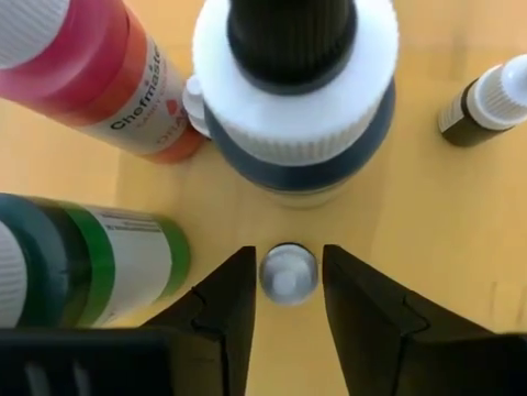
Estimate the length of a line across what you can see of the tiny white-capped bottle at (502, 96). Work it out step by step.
True span ≈ 1.7 cm
Endpoints: (488, 69), (517, 125)
Span in pixels = √((517 - 488)² + (125 - 69)²) = 63 px
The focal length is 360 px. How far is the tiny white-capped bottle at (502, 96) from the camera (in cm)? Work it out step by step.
Distance from the camera = focal length × true span / span in pixels = 360 × 1.7 / 63 = 9.7 cm
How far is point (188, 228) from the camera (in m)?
0.141
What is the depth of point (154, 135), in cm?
11.0
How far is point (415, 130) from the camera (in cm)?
13.2
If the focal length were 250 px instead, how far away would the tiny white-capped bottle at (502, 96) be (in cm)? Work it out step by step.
Distance from the camera = focal length × true span / span in pixels = 250 × 1.7 / 63 = 6.7 cm
